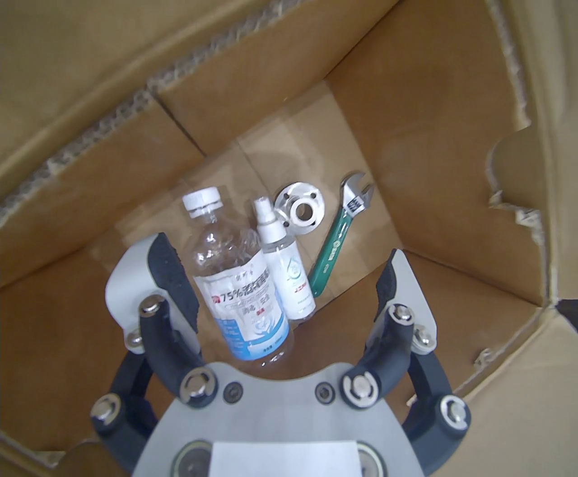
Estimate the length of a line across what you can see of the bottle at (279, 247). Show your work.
True span ≈ 14.1 cm
Endpoints: (263, 197), (303, 320)
Span in the image = √((303 - 263)² + (320 - 197)²) = 129 px
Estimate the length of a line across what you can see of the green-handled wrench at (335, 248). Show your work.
True span ≈ 15.3 cm
Endpoints: (319, 295), (363, 173)
Span in the image = √((363 - 319)² + (295 - 173)²) = 130 px
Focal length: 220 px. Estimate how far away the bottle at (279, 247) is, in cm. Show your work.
Depth = focal length · true span / span in the image = 220 · 14.1 / 129 = 24.0 cm
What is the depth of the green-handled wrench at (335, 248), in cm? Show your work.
Depth = focal length · true span / span in the image = 220 · 15.3 / 130 = 25.9 cm
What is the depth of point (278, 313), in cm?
21.2
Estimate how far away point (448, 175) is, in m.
0.165
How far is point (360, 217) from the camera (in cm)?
26.1
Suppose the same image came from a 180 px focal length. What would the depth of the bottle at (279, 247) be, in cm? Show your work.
Depth = focal length · true span / span in the image = 180 · 14.1 / 129 = 19.7 cm
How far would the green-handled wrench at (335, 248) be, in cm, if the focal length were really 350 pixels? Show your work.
Depth = focal length · true span / span in the image = 350 · 15.3 / 130 = 41.2 cm
